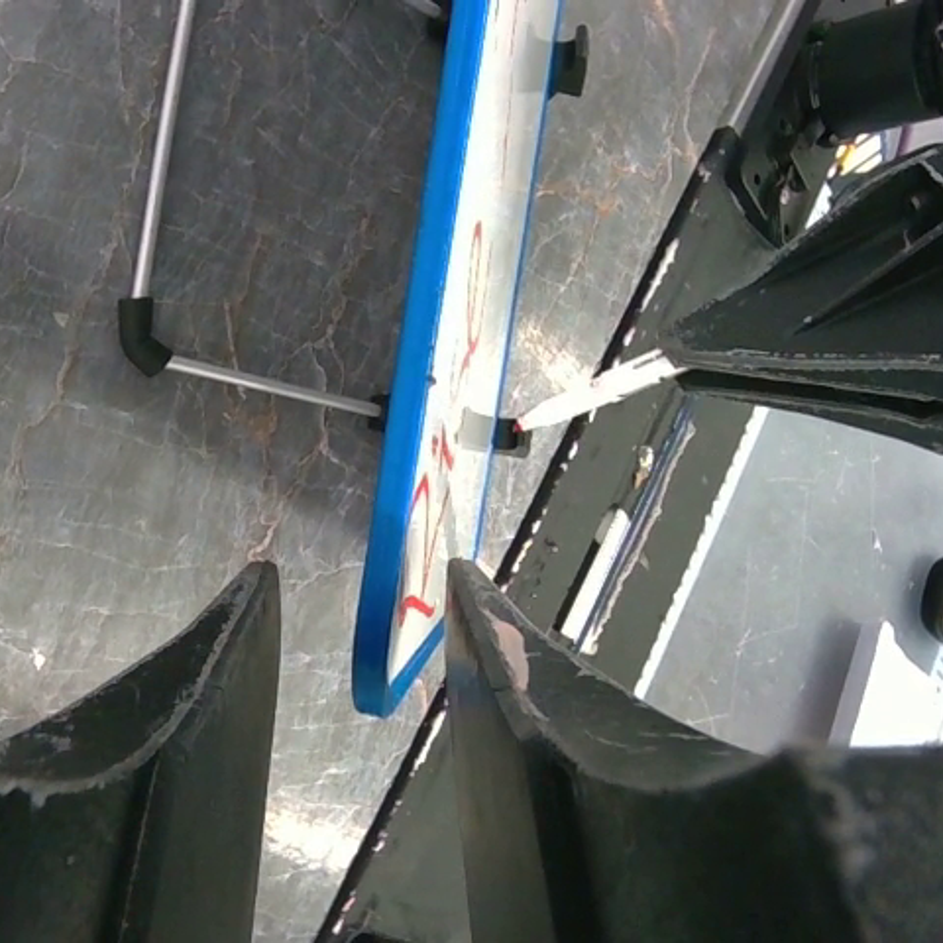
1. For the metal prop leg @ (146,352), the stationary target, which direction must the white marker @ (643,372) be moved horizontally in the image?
left
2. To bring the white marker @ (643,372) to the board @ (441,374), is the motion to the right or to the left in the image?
left
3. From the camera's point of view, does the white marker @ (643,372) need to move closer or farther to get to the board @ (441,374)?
closer
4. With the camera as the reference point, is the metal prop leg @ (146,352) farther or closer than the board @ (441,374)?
farther
